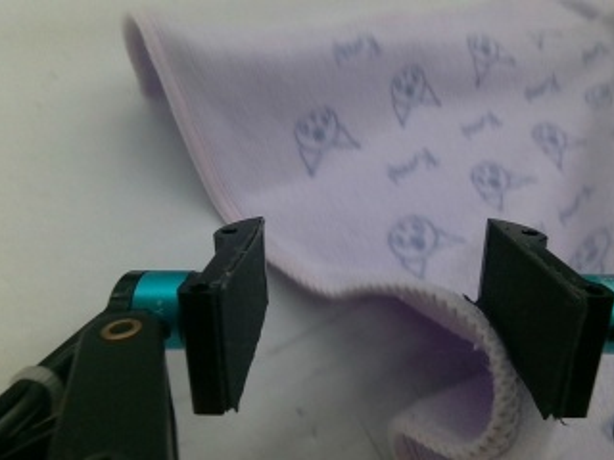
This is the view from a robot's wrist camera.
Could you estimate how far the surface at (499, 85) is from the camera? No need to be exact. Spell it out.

Nineteen centimetres.

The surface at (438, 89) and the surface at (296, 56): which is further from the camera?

The surface at (438, 89).

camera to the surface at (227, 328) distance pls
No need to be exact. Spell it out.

Seven centimetres.

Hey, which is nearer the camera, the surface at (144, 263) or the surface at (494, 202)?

The surface at (144, 263).

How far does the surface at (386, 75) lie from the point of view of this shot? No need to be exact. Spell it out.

Sixteen centimetres.

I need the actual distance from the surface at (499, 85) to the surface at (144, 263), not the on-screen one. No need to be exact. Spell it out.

Seventeen centimetres.

